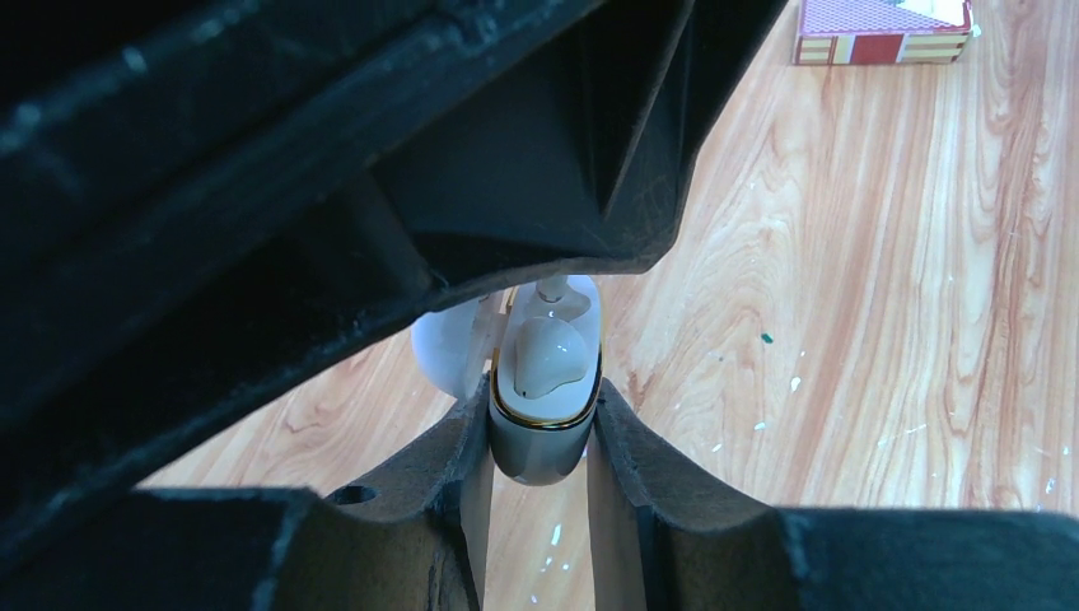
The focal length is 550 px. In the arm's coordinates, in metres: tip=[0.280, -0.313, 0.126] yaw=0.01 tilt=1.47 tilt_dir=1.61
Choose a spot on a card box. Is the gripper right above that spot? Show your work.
Card box: pixel (878, 32)
Where the gripper would land: (544, 375)
Offset right in the image: about 0.179 m
Offset up in the image: about 0.252 m
Image right, in the arm's axes = (cos(yaw), sin(yaw)) = (cos(0.01), sin(0.01)) = (1.000, 0.010)
Image up, in the arm's axes = (-sin(yaw), cos(yaw)) = (-0.010, 1.000)
Move = offset right * image right + offset up * image up = 0.179 * (1.000, 0.010) + 0.252 * (-0.010, 1.000) = (0.176, 0.254) m
Goal = tip + move = (0.280, -0.313) + (0.176, 0.254) = (0.456, -0.059) m
Distance to move = sqrt(0.176^2 + 0.254^2) = 0.309 m
Lined up (within 0.02 m)? 0.309 >= 0.02, so no
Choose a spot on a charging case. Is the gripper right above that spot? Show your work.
Charging case: pixel (541, 452)
Where the gripper would land: (544, 375)
Offset right in the image: about 0.007 m
Offset up in the image: about -0.030 m
Image right, in the arm's axes = (cos(yaw), sin(yaw)) = (cos(0.01), sin(0.01)) = (1.000, 0.010)
Image up, in the arm's axes = (-sin(yaw), cos(yaw)) = (-0.010, 1.000)
Move = offset right * image right + offset up * image up = 0.007 * (1.000, 0.010) + (-0.030) * (-0.010, 1.000) = (0.007, -0.030) m
Goal = tip + move = (0.280, -0.313) + (0.007, -0.030) = (0.287, -0.343) m
Distance to move = sqrt(0.007^2 + (-0.030)^2) = 0.031 m
Lined up (within 0.02 m)? 0.031 >= 0.02, so no
